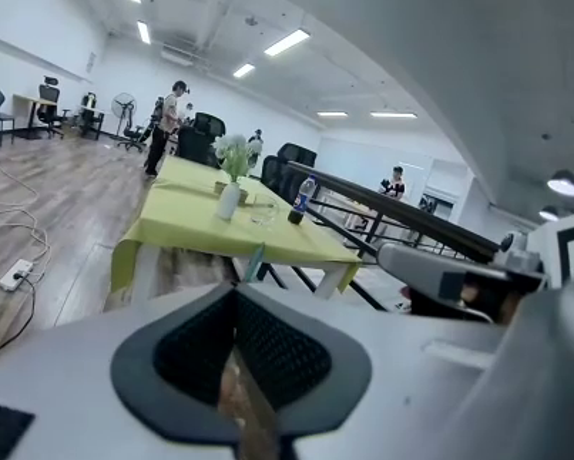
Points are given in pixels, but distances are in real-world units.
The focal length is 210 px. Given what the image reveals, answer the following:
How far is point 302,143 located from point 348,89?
2057 millimetres

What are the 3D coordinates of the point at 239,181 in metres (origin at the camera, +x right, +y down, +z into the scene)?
(-0.324, -0.337, 1.465)

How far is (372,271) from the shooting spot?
303.6cm

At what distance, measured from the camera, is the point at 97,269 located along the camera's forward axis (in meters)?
1.025

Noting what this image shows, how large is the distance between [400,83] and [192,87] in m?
5.133

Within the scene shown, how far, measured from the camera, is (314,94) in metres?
5.916

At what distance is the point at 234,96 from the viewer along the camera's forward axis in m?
5.059

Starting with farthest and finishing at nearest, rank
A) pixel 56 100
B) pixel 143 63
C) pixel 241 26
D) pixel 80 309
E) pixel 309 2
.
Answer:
pixel 143 63, pixel 241 26, pixel 56 100, pixel 309 2, pixel 80 309

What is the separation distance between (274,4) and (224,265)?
404.6 centimetres

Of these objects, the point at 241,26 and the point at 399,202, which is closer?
the point at 399,202

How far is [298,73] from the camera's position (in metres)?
4.861

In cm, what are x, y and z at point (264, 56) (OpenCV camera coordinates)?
(-34.2, -435.7, 433.9)

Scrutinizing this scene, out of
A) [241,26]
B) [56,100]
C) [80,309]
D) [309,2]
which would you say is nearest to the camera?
[80,309]

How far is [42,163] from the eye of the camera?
1.490 meters

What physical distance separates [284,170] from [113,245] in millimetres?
1489

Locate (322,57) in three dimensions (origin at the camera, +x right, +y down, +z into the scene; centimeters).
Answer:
(100.7, -364.9, 385.3)

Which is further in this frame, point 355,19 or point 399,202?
point 355,19

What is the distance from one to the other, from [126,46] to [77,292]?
6.486 meters

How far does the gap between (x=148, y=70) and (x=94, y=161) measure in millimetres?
3540

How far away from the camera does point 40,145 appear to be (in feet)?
5.879

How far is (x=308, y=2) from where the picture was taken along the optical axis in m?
1.006

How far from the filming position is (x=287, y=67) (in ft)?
15.394

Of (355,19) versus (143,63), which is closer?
(355,19)
